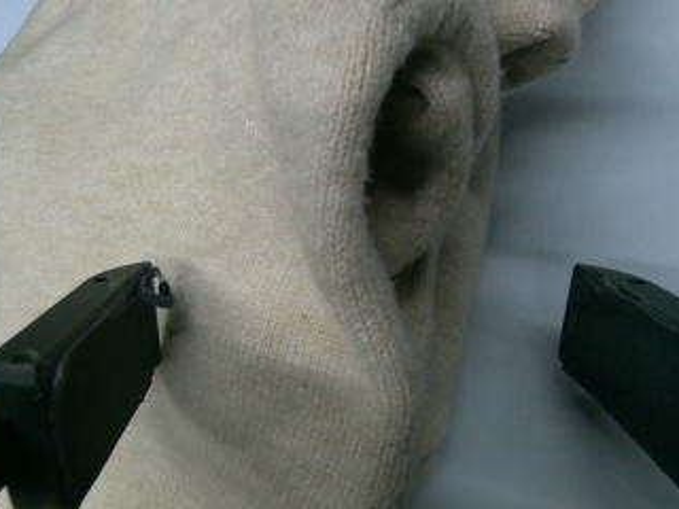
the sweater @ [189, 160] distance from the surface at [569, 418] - 4.0 inches
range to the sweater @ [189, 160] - 3.9 inches
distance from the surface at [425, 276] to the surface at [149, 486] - 2.7 inches
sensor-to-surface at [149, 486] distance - 3.5 inches
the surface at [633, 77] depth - 4.7 inches
